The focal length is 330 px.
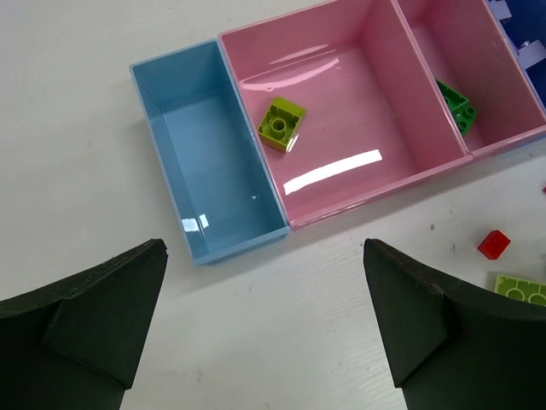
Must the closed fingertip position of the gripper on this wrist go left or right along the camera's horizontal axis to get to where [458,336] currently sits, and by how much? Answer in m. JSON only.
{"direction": "right", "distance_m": 0.047}

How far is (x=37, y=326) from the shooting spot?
71 mm

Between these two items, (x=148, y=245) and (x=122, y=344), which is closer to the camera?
(x=122, y=344)

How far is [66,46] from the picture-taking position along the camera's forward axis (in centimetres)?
34.1

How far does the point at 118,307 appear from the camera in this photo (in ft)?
0.350

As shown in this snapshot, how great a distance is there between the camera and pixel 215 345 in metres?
0.293

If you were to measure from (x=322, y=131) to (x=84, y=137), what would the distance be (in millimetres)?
233

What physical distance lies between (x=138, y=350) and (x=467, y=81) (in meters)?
0.359

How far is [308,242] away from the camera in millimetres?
311

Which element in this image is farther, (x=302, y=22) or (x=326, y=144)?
(x=326, y=144)

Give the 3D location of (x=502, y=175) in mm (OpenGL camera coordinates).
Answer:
(225, 34, -326)

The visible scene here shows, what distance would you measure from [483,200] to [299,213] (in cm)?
18.1

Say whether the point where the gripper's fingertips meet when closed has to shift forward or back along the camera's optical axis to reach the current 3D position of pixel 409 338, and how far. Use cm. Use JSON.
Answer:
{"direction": "back", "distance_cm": 4.9}

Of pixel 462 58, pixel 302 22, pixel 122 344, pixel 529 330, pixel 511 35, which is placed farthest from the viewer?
pixel 511 35

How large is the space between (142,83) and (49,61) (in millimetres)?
143

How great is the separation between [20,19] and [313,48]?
30.6cm

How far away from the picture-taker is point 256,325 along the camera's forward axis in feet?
0.974

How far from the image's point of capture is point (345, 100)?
333 millimetres

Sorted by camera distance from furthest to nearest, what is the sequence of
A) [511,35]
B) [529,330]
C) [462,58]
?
1. [511,35]
2. [462,58]
3. [529,330]

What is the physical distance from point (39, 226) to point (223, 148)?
186 millimetres

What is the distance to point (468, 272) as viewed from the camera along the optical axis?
30.9 centimetres

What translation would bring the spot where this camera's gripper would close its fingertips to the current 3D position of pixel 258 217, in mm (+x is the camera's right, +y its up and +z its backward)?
(-10, 9, -161)

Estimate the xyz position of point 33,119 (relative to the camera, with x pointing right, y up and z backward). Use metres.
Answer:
(-0.239, 0.089, -0.326)

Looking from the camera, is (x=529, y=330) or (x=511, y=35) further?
(x=511, y=35)

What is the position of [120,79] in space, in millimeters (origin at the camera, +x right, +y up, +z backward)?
(-157, 132, -336)

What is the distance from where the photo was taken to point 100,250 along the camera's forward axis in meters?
0.305

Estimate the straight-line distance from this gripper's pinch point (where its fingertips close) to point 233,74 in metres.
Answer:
0.167
